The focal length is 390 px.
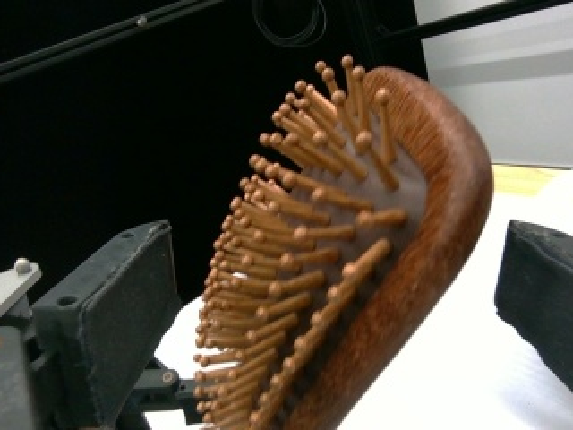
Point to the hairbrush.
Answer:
(421, 223)

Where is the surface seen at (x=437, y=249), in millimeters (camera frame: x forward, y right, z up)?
(69, 27, -6)

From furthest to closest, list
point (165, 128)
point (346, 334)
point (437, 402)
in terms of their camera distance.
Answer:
point (165, 128), point (437, 402), point (346, 334)

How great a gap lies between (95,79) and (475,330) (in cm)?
111.3

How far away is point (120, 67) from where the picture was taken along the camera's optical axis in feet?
3.572

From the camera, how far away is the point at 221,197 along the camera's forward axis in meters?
1.342

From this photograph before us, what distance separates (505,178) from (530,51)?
3.484 feet

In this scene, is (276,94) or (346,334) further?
(276,94)

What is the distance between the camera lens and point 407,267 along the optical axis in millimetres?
74

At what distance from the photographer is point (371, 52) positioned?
52.84 inches

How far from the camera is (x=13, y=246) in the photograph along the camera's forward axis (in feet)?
3.496

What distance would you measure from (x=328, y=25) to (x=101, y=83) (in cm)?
78.7

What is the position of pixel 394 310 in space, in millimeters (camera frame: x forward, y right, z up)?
(75, 21, -19)

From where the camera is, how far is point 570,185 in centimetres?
23.0

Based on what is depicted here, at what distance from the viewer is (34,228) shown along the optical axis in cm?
107.6

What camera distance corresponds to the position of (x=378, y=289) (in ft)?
0.262

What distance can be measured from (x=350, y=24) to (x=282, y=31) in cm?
24.1

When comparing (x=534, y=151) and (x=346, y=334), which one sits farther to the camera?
(x=534, y=151)
